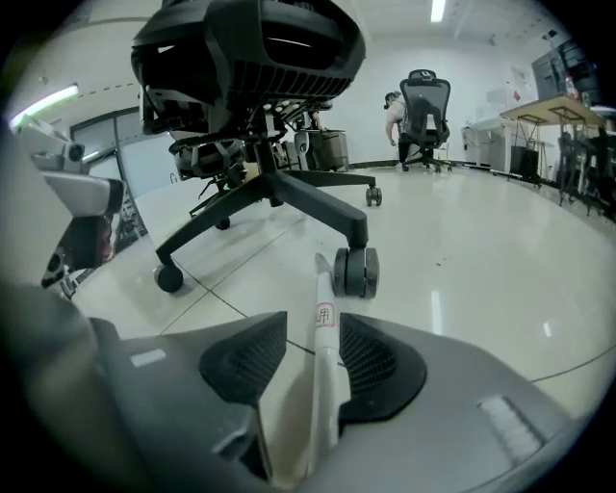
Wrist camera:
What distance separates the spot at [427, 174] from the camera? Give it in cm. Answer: 105.6 centimetres
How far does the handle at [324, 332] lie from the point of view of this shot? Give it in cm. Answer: 12.4 centimetres
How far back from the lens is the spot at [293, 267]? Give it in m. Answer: 0.262 metres
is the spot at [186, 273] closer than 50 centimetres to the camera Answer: yep
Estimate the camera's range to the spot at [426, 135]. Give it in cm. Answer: 101.6 centimetres
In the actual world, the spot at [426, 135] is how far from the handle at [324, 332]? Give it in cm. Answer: 187.6 centimetres
